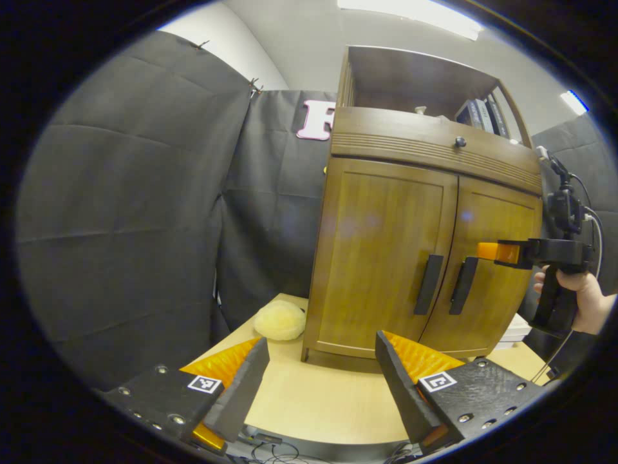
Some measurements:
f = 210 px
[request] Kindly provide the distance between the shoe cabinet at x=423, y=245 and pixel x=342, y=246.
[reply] 17.9 centimeters
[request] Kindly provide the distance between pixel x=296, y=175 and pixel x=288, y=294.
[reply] 68.2 centimeters
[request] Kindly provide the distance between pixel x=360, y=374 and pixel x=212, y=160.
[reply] 113.1 centimeters
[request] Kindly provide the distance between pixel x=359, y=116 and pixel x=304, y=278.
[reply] 81.2 centimeters
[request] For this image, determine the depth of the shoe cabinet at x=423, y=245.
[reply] 39.7 centimeters
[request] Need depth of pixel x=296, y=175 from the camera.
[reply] 98.3 centimeters
